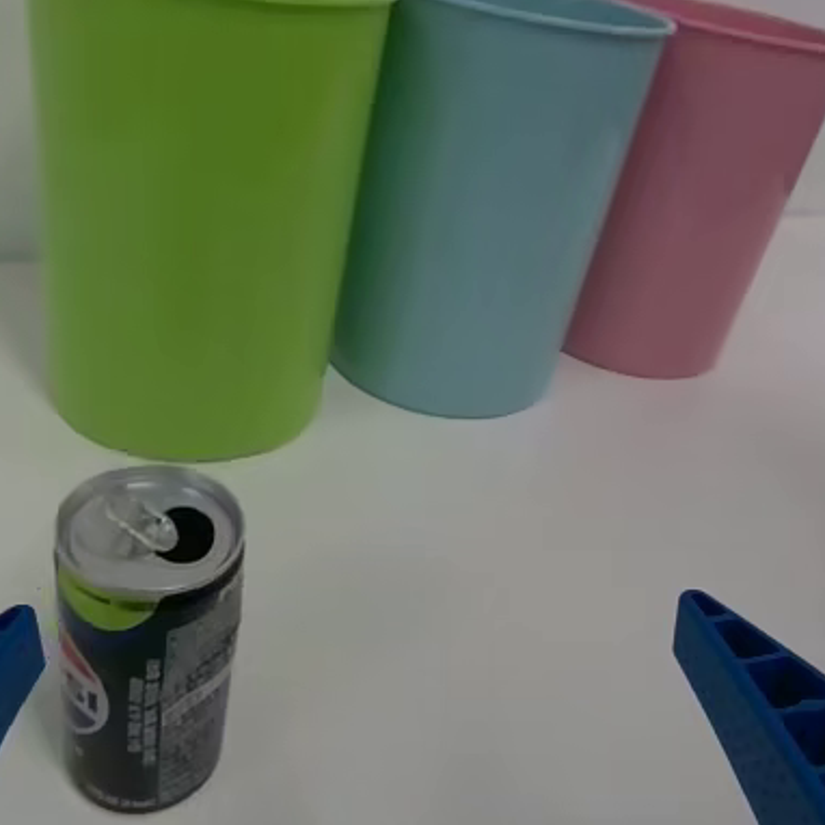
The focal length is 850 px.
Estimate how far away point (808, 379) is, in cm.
61.5
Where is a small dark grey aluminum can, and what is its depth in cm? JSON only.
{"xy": [150, 640], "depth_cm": 22.6}
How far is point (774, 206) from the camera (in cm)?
52.7
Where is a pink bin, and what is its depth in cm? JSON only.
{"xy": [705, 197], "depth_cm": 50.6}
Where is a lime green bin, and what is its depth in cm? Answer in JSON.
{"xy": [199, 188], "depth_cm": 34.3}
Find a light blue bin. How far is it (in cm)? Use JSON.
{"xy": [487, 208], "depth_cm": 42.1}
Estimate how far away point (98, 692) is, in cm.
23.9
